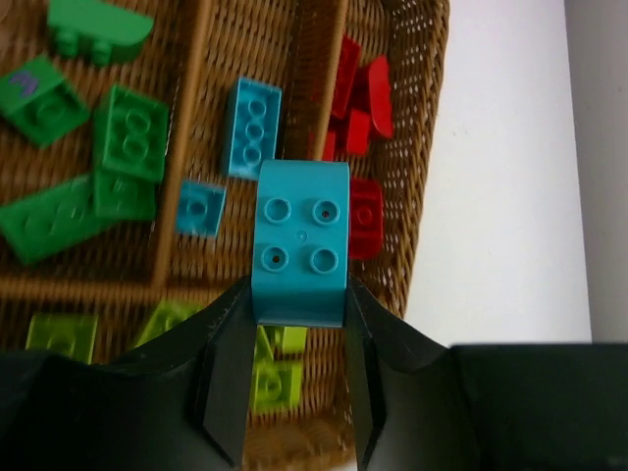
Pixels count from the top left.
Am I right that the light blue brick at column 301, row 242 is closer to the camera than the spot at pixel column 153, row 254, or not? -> Yep.
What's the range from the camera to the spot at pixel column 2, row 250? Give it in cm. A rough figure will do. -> 20
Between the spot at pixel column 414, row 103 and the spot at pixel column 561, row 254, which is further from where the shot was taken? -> spot at pixel column 561, row 254
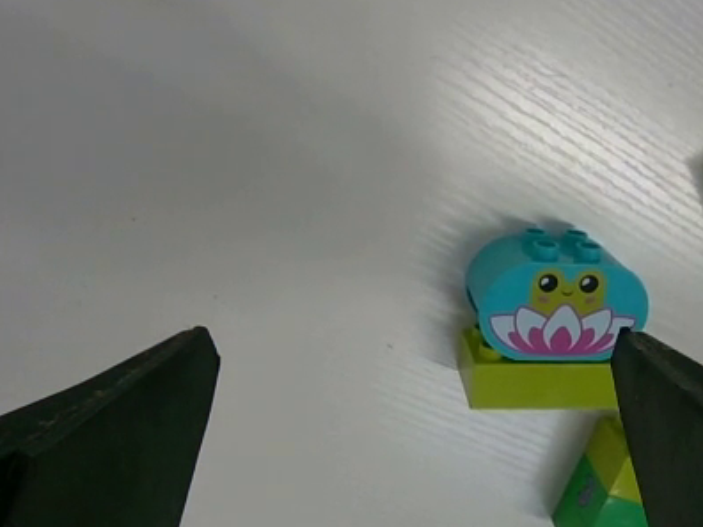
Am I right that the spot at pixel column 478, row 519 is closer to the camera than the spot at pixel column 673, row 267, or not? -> Nope.
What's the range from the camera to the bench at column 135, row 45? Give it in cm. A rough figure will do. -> 24
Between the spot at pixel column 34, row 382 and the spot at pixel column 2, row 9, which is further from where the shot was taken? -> spot at pixel column 34, row 382
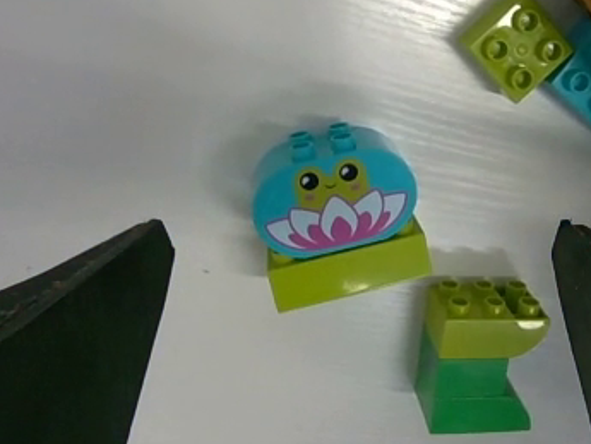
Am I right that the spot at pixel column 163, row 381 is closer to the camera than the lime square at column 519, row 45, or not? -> Nope.
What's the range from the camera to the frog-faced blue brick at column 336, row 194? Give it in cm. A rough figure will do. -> 26
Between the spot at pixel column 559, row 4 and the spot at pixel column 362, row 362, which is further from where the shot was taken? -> spot at pixel column 362, row 362
